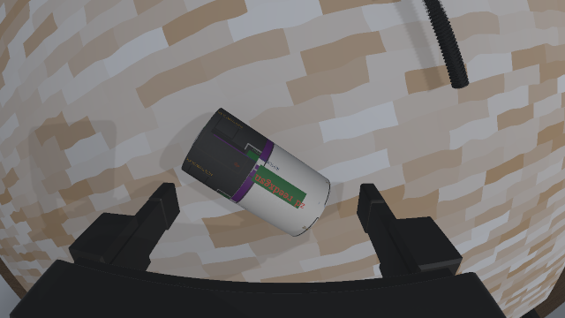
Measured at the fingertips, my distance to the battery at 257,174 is 27 millimetres.
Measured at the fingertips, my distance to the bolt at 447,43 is 114 millimetres.
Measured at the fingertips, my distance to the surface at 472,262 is 189 millimetres.
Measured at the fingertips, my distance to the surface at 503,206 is 179 millimetres.
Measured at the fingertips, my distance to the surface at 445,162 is 106 millimetres.
